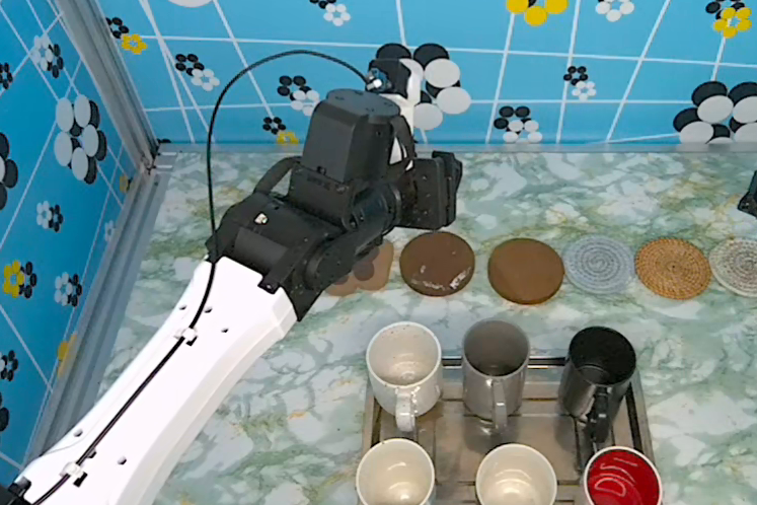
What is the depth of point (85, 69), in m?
1.098
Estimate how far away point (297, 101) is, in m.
1.206
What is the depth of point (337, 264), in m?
0.532
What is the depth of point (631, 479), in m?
0.861
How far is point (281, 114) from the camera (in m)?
1.227
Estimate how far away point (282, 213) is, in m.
0.522
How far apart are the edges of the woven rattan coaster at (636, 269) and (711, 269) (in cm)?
10.6
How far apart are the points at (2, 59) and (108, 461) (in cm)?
67.4
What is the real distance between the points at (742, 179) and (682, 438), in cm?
45.9
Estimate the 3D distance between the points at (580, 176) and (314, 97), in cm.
44.5
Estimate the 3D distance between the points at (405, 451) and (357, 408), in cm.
15.4
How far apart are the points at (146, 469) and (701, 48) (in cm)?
97.5
